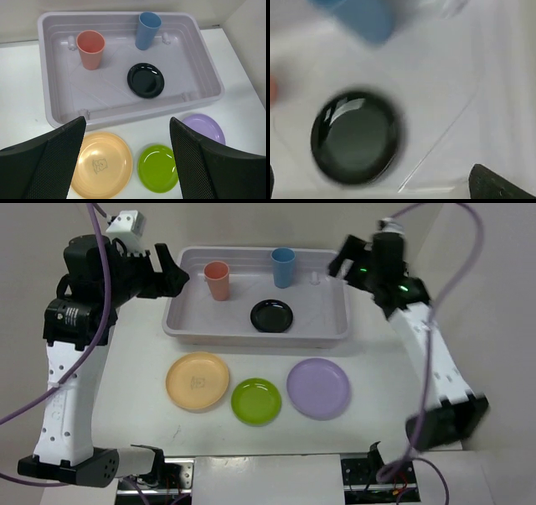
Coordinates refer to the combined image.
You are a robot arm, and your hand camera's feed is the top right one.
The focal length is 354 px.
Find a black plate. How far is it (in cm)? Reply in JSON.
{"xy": [355, 137], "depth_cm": 52.5}
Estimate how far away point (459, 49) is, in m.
0.486
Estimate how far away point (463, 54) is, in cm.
48.2
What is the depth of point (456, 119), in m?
0.469
